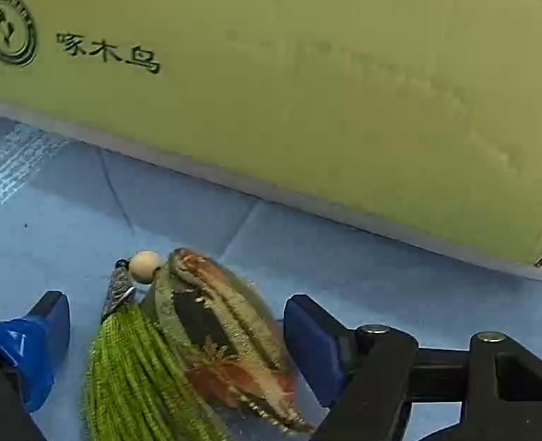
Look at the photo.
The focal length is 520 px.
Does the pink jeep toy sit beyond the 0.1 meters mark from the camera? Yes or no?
not in the image
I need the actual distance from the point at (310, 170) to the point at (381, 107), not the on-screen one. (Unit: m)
0.036 meters
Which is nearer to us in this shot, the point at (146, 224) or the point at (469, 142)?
the point at (469, 142)
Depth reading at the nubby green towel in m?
nubby green towel not found
